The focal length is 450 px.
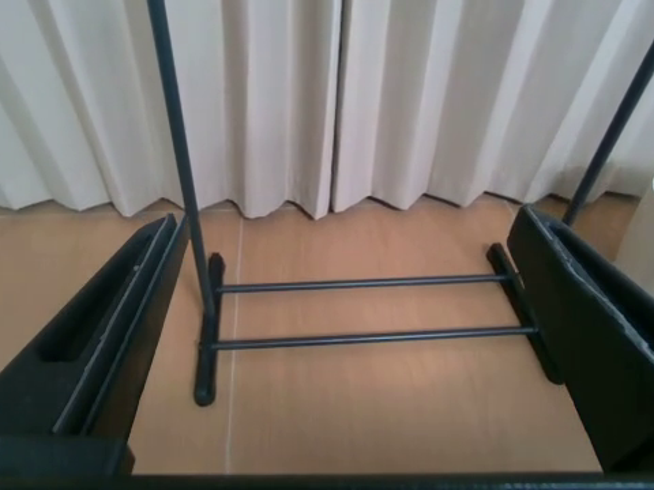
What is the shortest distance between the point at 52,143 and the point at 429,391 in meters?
1.067

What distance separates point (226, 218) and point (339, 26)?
0.607 metres

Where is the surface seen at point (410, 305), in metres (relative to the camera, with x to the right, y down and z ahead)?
(0.201, 0.145, 1.084)

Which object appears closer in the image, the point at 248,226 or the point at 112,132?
the point at 112,132

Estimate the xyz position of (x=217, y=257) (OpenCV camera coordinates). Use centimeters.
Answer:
(-27.9, 3.2, 113.1)

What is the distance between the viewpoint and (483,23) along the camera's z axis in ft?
3.370

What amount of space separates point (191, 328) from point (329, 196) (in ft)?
1.674

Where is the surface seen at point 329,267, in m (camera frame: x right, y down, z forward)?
(0.005, 0.057, 1.165)

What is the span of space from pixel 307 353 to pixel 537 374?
0.494 m

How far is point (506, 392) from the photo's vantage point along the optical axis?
928 mm

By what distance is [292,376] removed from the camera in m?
0.931

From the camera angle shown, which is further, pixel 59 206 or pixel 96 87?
pixel 59 206

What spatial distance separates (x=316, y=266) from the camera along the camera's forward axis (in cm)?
116.7

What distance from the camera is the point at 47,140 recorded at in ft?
3.549

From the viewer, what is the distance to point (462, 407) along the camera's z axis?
2.952ft

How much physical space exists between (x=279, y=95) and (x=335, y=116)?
14.3 centimetres

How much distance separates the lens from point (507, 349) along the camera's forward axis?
1008 mm

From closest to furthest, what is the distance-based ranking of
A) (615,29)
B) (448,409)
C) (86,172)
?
(448,409)
(615,29)
(86,172)

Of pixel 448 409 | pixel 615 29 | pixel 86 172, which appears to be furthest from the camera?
pixel 86 172

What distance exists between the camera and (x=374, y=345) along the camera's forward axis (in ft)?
3.281

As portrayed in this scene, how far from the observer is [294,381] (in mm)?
921

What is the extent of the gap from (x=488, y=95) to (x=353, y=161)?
37.0 cm

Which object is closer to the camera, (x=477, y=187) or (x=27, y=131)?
(x=27, y=131)
